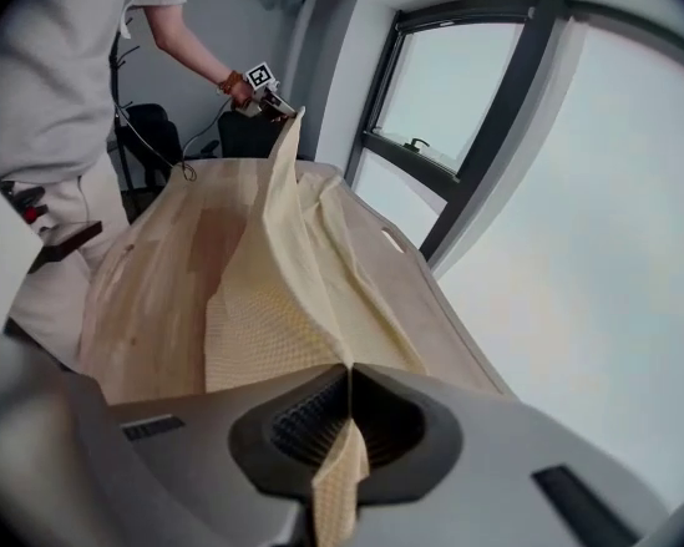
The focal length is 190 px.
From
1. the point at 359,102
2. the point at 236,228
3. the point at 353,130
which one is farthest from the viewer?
the point at 353,130

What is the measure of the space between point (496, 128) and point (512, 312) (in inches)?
24.57

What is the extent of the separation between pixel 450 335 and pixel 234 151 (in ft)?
5.24

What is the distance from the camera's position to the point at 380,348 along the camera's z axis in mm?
286

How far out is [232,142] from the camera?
41.56 inches

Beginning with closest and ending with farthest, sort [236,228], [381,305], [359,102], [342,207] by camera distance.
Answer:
[381,305]
[236,228]
[342,207]
[359,102]

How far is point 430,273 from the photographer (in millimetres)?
457

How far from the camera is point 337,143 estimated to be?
1123mm

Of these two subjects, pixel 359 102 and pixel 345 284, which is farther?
pixel 359 102

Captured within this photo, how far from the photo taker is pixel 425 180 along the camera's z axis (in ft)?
2.44

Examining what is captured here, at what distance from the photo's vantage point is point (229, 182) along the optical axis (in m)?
0.56

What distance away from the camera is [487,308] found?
604mm

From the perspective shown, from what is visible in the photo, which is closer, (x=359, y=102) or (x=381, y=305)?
(x=381, y=305)

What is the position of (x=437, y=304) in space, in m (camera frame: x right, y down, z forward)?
(0.212, 0.070, 0.384)

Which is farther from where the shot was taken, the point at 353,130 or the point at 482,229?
the point at 353,130

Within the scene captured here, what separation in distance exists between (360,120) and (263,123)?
2.235 ft

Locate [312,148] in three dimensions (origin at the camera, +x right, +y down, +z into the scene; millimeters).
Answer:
(-218, -883, 1178)

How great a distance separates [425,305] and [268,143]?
1467mm

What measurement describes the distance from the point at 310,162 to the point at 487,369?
108.0cm

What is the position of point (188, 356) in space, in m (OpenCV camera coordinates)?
(-0.204, 0.111, 0.199)

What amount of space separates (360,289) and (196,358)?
28.7cm

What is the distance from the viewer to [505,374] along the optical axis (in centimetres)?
52.4

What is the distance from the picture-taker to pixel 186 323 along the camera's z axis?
8.88 inches
